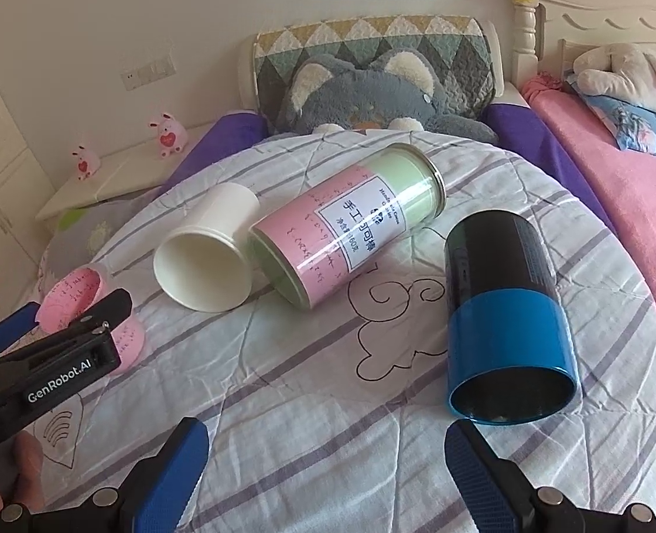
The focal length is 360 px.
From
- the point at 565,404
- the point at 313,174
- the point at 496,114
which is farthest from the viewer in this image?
the point at 496,114

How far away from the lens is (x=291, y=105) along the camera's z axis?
90.2cm

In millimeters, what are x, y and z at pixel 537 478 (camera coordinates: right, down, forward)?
(108, 101, 136)

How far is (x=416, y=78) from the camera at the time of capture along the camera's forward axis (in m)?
0.804

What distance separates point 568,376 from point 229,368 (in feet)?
0.641

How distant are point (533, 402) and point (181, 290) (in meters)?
0.245

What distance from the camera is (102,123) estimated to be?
1314 millimetres

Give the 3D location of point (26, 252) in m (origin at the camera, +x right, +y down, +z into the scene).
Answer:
(-1.600, -0.165, 1.441)

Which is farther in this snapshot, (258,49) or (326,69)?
(258,49)

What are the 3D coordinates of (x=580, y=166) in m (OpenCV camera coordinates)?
(0.528, -0.238, 0.612)

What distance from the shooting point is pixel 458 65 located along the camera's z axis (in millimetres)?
829

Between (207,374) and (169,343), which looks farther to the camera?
(169,343)

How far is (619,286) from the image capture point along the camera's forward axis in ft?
0.691

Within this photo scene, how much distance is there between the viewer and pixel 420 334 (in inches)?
8.52

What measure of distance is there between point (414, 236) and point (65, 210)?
1.458 metres

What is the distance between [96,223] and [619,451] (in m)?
1.298

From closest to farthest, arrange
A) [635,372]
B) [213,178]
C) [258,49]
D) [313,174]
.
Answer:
[635,372]
[313,174]
[213,178]
[258,49]

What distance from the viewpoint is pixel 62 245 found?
3.379 ft

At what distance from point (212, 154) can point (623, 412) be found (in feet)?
2.950

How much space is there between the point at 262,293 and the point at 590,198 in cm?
58.3

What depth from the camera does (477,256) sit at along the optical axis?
0.596 feet

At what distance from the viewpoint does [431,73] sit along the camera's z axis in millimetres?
817

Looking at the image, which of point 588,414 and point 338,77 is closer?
point 588,414
